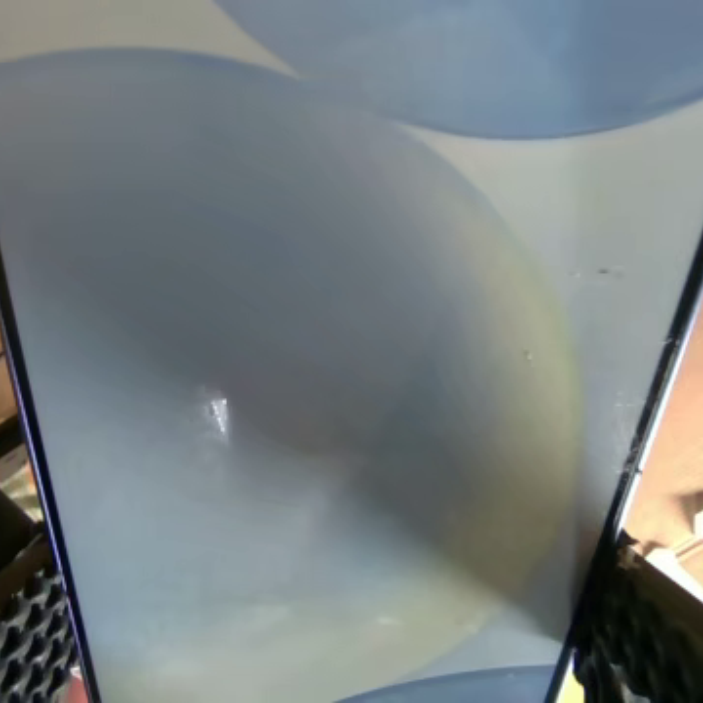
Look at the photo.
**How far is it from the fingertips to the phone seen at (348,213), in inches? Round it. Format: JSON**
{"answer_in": 2}

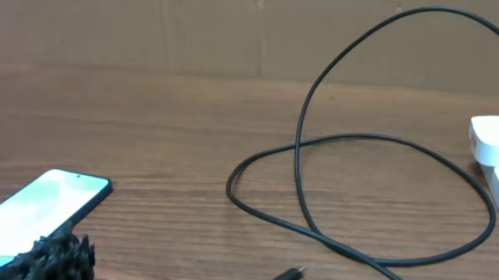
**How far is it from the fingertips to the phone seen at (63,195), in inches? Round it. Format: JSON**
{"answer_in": 14}

